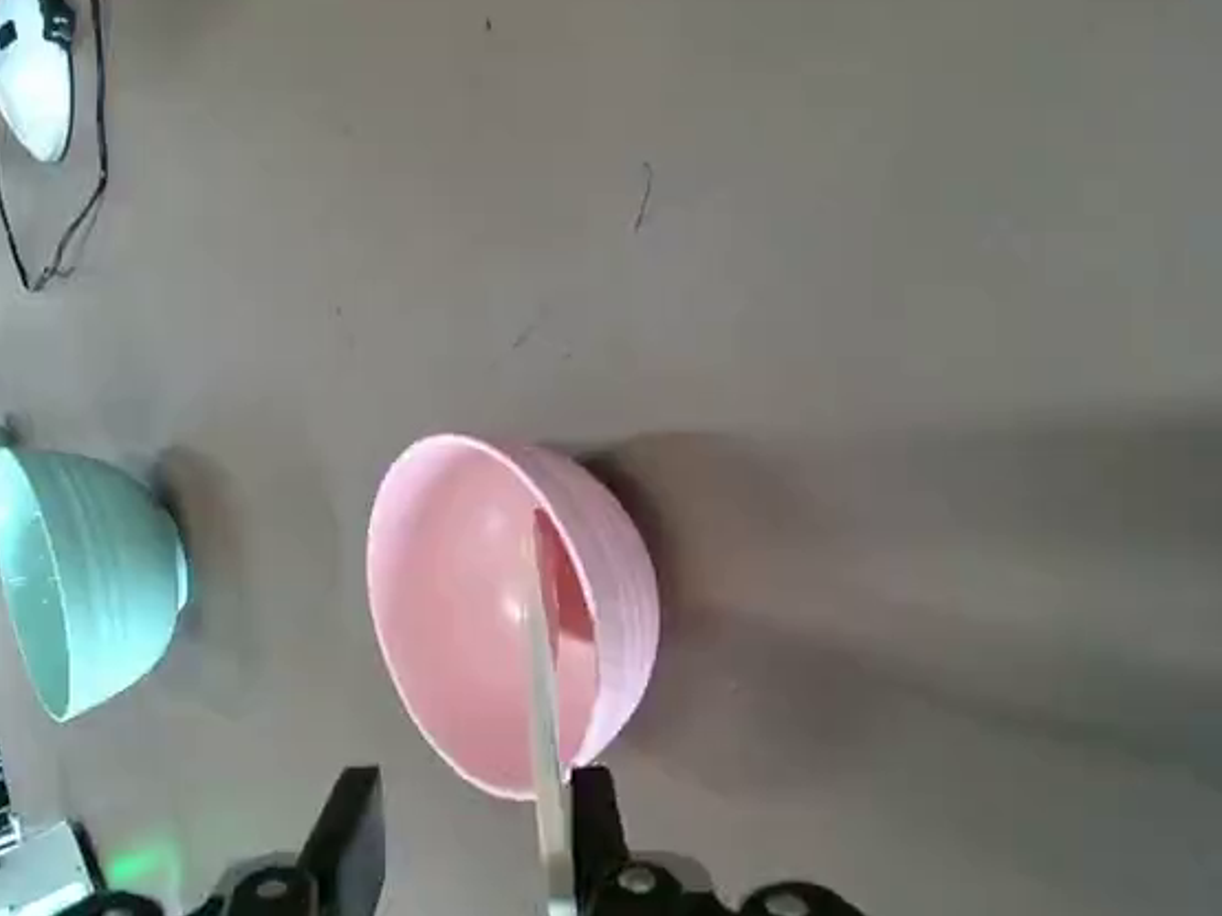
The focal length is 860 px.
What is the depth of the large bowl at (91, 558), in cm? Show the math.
True size ≈ 16.7 cm
Edges: (64, 454), (122, 687)
Size in the image = √((122 - 64)² + (687 - 454)²) = 240 px
Depth = focal length · true size / size in the image = 860 · 16.7 / 240 = 59.8 cm
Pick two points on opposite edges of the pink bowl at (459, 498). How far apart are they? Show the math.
True size ≈ 11.4 cm
Edges: (513, 445), (513, 798)
Size in the image = 798 - 445 = 353 px
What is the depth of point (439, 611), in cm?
32.8
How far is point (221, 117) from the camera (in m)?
0.474
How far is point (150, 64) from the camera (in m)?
0.537
